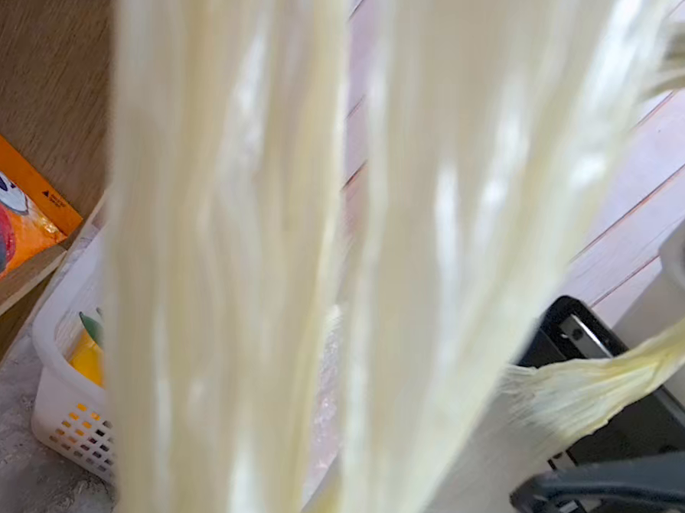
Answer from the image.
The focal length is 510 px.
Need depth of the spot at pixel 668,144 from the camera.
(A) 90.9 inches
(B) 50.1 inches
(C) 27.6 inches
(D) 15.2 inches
(C) 27.6 inches

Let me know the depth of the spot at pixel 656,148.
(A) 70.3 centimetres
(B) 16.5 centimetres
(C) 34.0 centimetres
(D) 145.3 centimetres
(A) 70.3 centimetres

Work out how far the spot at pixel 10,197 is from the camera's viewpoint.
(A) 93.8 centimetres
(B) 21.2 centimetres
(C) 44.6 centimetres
(B) 21.2 centimetres

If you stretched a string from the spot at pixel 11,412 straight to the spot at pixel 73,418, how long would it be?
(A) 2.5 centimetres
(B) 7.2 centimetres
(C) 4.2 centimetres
(B) 7.2 centimetres

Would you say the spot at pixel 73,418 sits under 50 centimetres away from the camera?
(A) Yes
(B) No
(A) Yes

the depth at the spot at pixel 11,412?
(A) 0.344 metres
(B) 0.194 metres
(A) 0.344 metres

